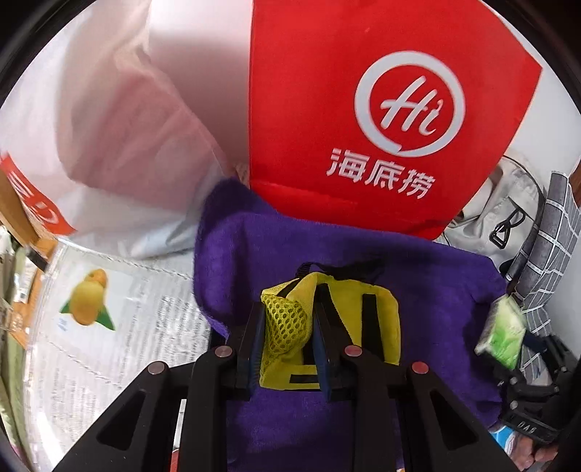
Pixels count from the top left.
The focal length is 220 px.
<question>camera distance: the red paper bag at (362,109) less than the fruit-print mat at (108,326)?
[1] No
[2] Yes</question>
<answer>[2]</answer>
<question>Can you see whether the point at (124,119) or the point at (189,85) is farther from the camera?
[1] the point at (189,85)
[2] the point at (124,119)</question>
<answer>[1]</answer>
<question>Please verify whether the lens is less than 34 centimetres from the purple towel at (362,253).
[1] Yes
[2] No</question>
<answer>[1]</answer>
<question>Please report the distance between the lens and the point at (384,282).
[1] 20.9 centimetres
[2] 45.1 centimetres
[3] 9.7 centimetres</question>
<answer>[1]</answer>
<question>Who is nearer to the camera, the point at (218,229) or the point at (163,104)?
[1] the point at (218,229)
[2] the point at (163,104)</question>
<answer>[2]</answer>
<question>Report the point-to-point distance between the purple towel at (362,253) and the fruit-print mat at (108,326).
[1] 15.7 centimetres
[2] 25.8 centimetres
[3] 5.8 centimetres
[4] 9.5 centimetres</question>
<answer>[2]</answer>
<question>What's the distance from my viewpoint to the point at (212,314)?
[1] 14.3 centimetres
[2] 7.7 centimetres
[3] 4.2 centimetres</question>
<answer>[1]</answer>
